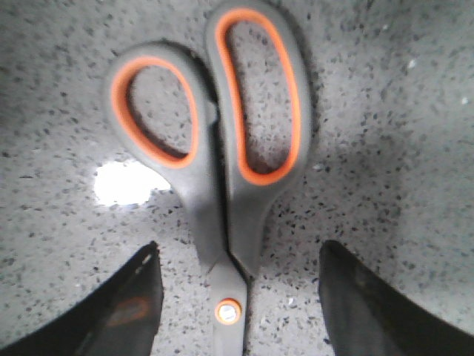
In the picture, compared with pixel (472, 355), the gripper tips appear higher.
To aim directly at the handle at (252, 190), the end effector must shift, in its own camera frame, up.
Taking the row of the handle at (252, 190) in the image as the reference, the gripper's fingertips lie below it.
